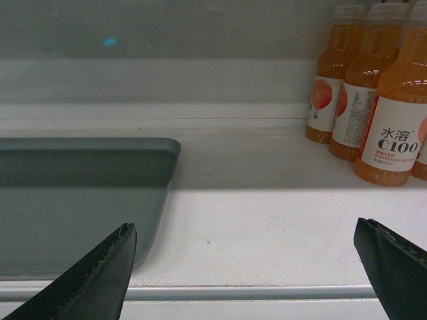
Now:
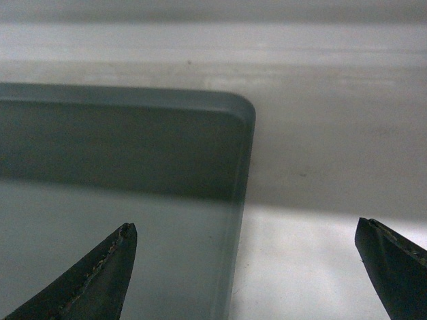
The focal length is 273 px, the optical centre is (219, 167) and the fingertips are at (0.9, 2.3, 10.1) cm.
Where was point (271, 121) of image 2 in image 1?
[191, 153]
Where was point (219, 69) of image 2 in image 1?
[160, 131]
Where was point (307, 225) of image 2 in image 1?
[209, 194]
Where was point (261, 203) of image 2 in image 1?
[183, 187]
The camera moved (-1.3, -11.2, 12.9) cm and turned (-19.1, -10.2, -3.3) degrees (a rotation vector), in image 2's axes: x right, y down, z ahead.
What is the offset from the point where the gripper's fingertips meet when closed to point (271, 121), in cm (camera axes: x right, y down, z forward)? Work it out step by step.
In image 1: (191, 153)
Lens distortion: small
Corrected for the turn = (191, 153) rotated by (19.1, 10.2, 3.3) degrees = (244, 56)
Disparity in y = 56 - 121 = -65 px
Pixels from centre = 56 - 167 = -111 px
Depth = (focal length · move down - pixels from centre · move ahead) / disparity = (273 · (-11.2) - (-111) · 12.9) / (-65) = (-3057.6 - (-1431.9)) / (-65) = -1625.7 / (-65) = 25.0 cm
Right of the camera = (x - centre x) · depth / focal length = (271 - 219) · 25.0 / 273 = 4.8 cm
Down from the camera = (y - centre y) · depth / focal length = (121 - 167) · 25.0 / 273 = -4.2 cm
From the fingertips = (right, down, depth) - fingertips = (4.8, -4.2, 25.0) - (0.9, 2.3, 10.1) = (3.9, -6.5, 14.9) cm
Would the fingertips close on that exact spot? no
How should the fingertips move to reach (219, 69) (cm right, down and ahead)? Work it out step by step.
In image 1: (160, 131)
Lens distortion: small
Corrected for the turn = (160, 131) rotated by (19.1, 10.2, 3.3) degrees = (211, 30)
Disparity in y = 30 - 69 = -39 px
Pixels from centre = 30 - 167 = -137 px
Depth = (focal length · move down - pixels from centre · move ahead) / disparity = (273 · (-11.2) - (-137) · 12.9) / (-39) = (-3057.6 - (-1767.3)) / (-39) = -1290.3 / (-39) = 33.1 cm
Right of the camera = (x - centre x) · depth / focal length = (219 - 219) · 33.1 / 273 = 0.0 cm
Down from the camera = (y - centre y) · depth / focal length = (69 - 167) · 33.1 / 273 = -11.9 cm
From the fingertips = (right, down, depth) - fingertips = (0.0, -11.9, 33.1) - (0.9, 2.3, 10.1) = (-0.9, -14.2, 23.0) cm
Would the fingertips close on that exact spot? no
